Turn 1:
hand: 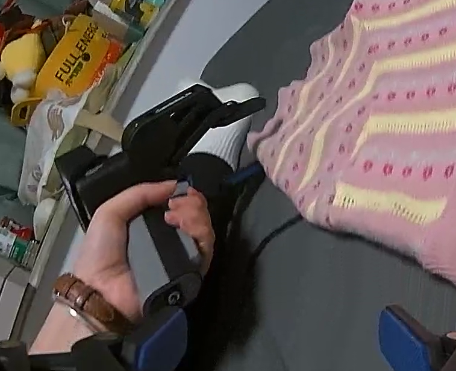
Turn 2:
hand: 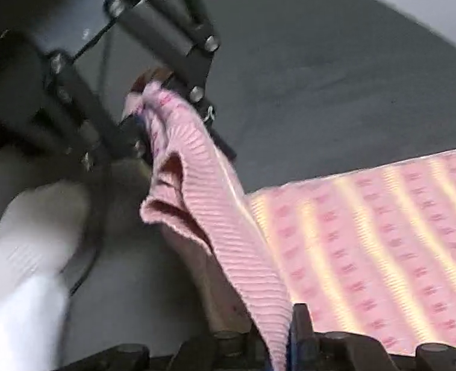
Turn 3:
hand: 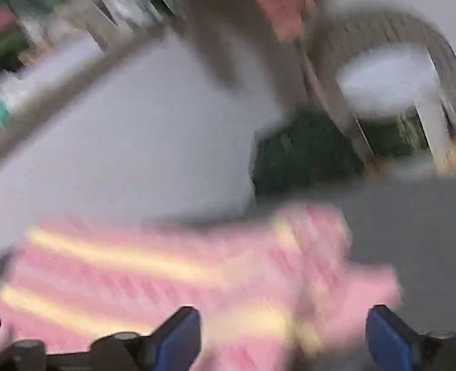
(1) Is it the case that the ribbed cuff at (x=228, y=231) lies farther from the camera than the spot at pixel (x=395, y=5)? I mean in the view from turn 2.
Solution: No
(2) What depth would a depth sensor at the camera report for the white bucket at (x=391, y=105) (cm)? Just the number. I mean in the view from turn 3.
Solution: 93.6
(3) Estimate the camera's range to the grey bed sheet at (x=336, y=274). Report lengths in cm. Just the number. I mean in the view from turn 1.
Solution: 26.3
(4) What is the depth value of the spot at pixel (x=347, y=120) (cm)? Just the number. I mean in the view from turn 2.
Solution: 47.7
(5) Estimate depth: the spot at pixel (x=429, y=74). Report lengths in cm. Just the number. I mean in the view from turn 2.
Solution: 56.1
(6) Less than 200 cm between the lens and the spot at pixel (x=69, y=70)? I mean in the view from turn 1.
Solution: Yes
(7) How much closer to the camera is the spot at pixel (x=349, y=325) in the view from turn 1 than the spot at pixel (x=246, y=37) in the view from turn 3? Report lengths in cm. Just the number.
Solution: 109.9
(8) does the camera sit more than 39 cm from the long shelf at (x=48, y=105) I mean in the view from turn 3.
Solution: Yes
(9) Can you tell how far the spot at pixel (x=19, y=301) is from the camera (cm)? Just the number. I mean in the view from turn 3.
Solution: 27.4
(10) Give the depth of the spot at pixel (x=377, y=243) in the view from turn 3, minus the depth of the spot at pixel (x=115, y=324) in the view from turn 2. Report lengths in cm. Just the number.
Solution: -6.3
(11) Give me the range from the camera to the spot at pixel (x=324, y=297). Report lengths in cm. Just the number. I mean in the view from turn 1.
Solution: 26.3
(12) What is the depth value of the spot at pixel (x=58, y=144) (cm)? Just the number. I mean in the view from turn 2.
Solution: 18.8
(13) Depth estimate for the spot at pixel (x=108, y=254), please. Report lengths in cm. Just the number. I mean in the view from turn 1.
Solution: 27.1
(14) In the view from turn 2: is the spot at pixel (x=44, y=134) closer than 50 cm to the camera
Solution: Yes
